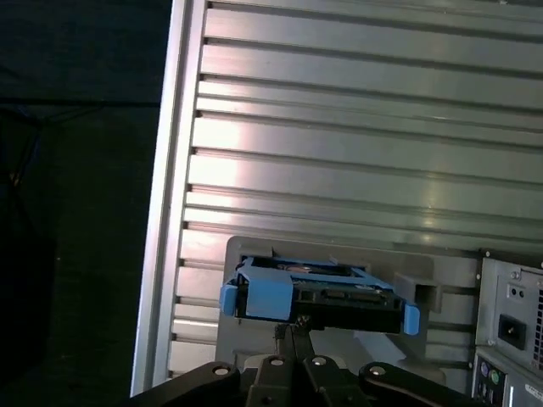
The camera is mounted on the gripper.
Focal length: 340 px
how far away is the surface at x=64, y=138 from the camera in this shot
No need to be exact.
The surface at x=64, y=138 lies at roughly 115 centimeters from the camera.

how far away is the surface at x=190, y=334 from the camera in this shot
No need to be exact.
The surface at x=190, y=334 lies at roughly 35 centimeters from the camera.

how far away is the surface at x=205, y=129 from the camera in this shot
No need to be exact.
The surface at x=205, y=129 lies at roughly 36 centimeters from the camera.

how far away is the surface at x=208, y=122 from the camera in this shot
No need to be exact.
The surface at x=208, y=122 lies at roughly 36 centimeters from the camera.

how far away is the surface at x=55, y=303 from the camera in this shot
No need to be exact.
The surface at x=55, y=303 lies at roughly 114 centimeters from the camera.

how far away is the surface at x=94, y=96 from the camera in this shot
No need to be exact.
The surface at x=94, y=96 lies at roughly 117 centimeters from the camera.

